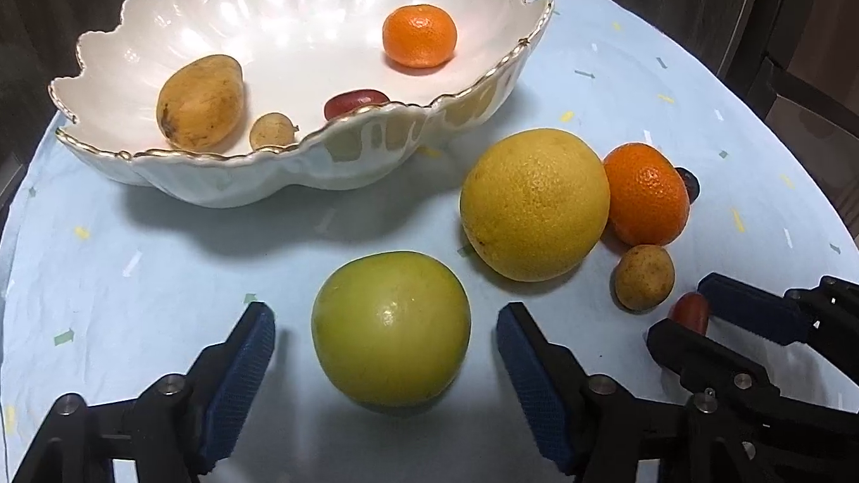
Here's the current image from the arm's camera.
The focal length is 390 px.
In a mirror-image copy of this photo, is the brown fruit located at 201,100 to the left or right of the green apple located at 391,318?
right
If the camera pans left, will the white scalloped bowl located at 300,18 drift toward the middle of the frame?
yes
For someone standing opposite the camera and facing it, is the green apple to their left or right of the brown fruit located at 201,100?
left
